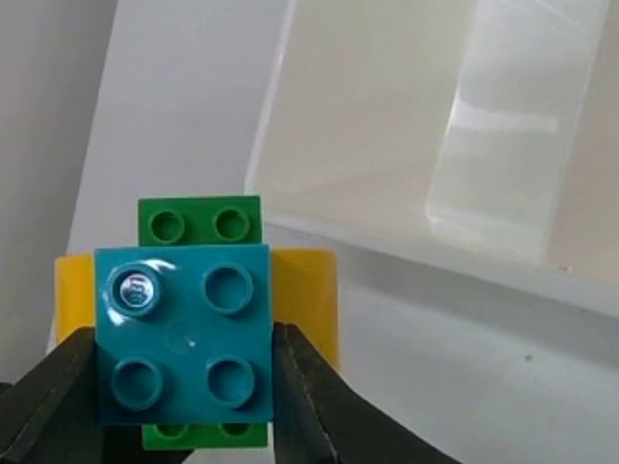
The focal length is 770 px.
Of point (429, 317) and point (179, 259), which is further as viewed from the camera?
point (429, 317)

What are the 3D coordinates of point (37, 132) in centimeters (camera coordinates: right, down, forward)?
(-25.6, -9.4, 70.1)

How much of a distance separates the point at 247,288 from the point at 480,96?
23.4 cm

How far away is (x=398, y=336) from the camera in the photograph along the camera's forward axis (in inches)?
13.91

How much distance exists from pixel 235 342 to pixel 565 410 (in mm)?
192

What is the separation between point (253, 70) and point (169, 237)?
337 mm

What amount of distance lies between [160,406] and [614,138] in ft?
0.554

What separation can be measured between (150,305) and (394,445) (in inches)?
2.22

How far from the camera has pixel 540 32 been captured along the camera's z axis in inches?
12.68

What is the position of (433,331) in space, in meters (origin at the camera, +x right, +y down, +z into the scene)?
(0.053, 0.043, 0.339)

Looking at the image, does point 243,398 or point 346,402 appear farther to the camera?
point 243,398

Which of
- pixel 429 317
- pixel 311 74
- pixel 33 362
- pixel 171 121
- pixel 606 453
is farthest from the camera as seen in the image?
pixel 33 362

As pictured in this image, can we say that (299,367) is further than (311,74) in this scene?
No

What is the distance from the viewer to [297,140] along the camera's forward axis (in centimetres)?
30.8

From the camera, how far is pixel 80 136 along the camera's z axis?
2.388 ft

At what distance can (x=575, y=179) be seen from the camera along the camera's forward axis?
0.230m

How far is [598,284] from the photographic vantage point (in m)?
0.185

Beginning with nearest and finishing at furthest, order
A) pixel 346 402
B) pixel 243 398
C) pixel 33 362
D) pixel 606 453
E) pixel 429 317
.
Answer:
pixel 346 402 → pixel 243 398 → pixel 606 453 → pixel 429 317 → pixel 33 362

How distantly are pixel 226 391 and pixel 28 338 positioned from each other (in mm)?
648

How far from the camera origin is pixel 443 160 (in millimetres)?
348

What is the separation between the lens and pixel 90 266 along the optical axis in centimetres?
14.8

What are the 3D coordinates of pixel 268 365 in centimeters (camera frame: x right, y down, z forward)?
(-0.7, 2.3, 13.4)

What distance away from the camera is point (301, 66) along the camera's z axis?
0.304m
